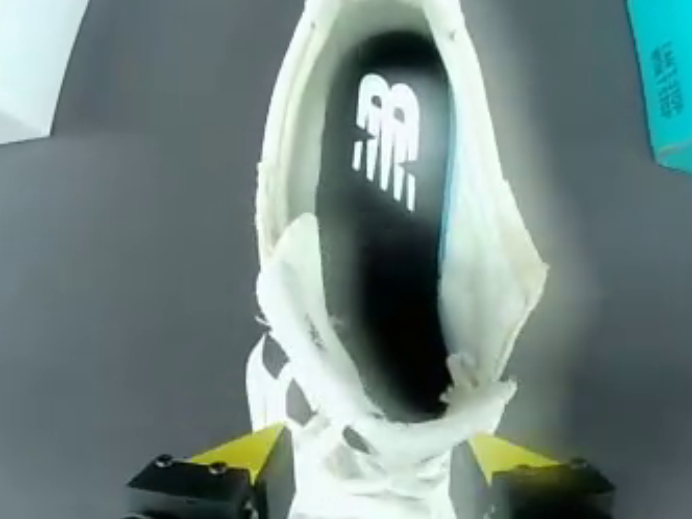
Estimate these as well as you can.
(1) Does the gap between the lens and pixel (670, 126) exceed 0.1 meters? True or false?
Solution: true
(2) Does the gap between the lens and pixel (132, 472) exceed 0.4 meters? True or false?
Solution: false
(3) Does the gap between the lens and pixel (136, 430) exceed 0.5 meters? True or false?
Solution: false
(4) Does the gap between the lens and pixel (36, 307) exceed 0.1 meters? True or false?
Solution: true
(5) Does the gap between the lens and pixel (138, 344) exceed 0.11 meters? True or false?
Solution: true
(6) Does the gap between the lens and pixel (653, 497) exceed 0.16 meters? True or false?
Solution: true
